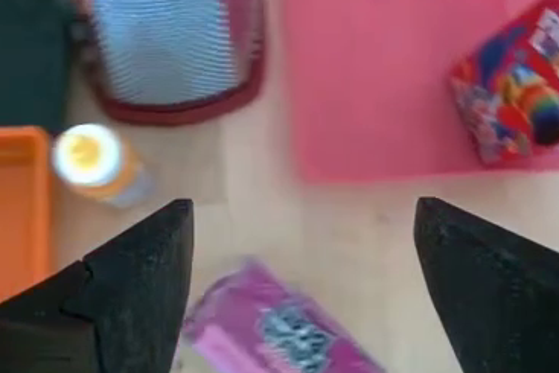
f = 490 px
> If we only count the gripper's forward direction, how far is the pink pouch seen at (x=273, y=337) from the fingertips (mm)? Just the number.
53
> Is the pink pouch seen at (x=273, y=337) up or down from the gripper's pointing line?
down
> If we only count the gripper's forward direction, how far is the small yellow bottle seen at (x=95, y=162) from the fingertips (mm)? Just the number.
107
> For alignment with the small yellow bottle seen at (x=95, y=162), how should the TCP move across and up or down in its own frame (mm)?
left: 83 / down: 34
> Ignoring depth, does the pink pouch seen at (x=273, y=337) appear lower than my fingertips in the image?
yes
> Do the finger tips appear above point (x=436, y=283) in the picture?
yes
